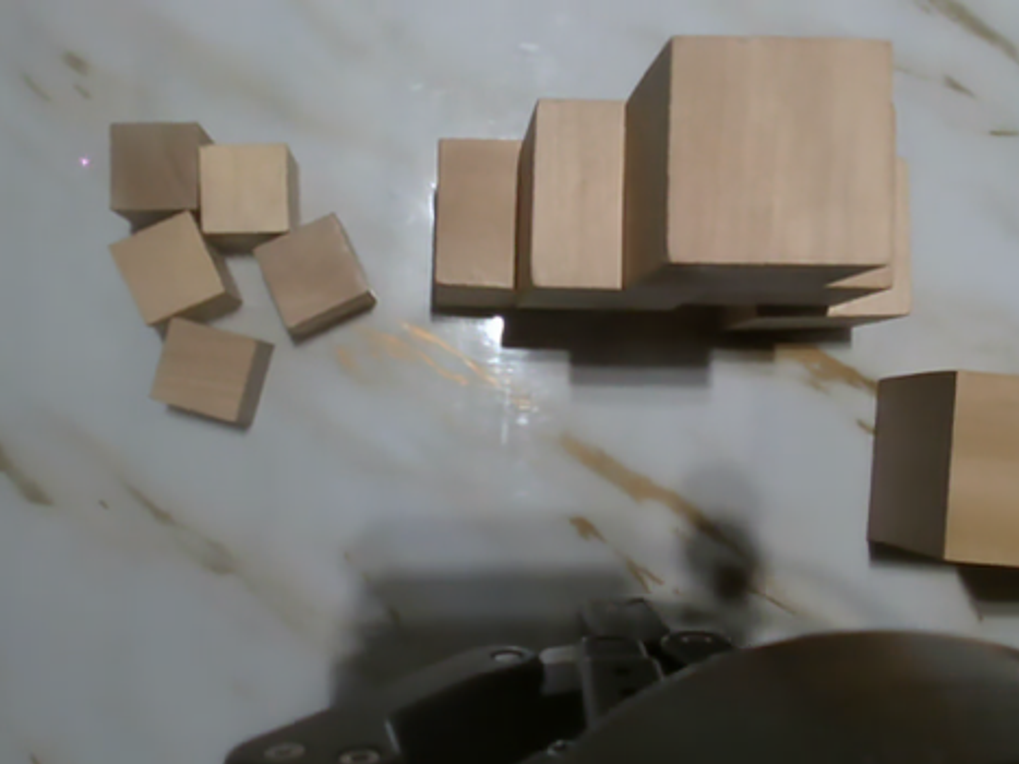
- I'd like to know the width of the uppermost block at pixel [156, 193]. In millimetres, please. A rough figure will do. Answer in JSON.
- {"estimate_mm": 28}
